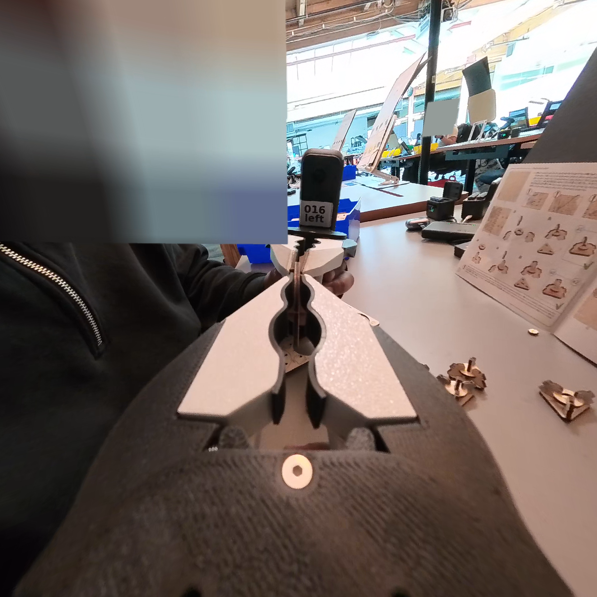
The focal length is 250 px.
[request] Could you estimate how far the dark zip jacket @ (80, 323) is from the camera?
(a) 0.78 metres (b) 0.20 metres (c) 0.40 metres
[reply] b
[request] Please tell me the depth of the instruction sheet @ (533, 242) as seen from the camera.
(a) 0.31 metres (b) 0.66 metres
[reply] a
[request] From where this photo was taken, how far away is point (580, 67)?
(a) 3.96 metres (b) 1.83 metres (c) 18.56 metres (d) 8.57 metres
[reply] a
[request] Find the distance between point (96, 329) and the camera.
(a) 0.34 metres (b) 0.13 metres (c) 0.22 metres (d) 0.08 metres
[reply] c
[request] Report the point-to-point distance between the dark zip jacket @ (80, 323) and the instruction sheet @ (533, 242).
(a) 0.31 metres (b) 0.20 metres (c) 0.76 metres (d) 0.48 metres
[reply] d
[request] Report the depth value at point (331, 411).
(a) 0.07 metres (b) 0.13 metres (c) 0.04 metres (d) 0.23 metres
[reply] a
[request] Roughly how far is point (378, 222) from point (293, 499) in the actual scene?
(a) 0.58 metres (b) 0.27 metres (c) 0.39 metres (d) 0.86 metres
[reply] d
